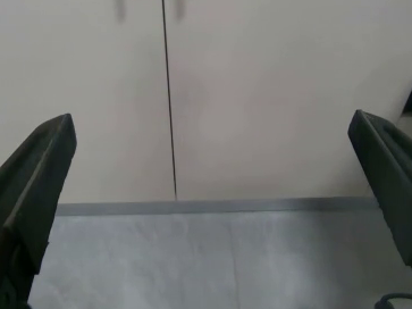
### From the camera, how far is the cabinet doors at pixel (166,58) (mm)?
Close to 551 mm.

### In this picture, how far from the camera is the point at (336,111) (mm)?
Looks like 645 mm.

### please estimate depth for the point at (321,285)
I need it in mm.
I'd say 791 mm.

### Ranking the point at (261,212) and the point at (273,90) by distance from the camera, which comes out farther?
the point at (261,212)

### Give the depth of the point at (57,98) relative to the camera. I need it in mm.
I'd say 580 mm.

### From where this photo was taken, how far away is the point at (168,150) (mm)?
It's roughly 688 mm from the lens.

### Now find how far the cabinet doors at pixel (166,58) is from the point at (321,285). I need it in mm.
My estimate is 563 mm.

